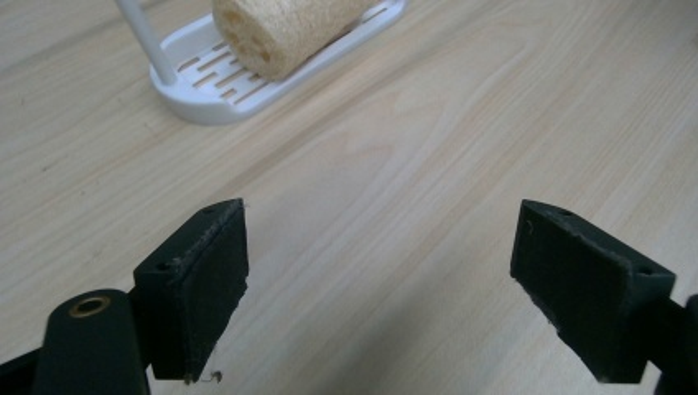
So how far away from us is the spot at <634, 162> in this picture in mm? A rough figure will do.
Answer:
About 170 mm
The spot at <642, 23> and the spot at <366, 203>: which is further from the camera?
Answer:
The spot at <642, 23>
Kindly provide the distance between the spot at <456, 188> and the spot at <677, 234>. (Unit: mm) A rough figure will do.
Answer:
About 94 mm
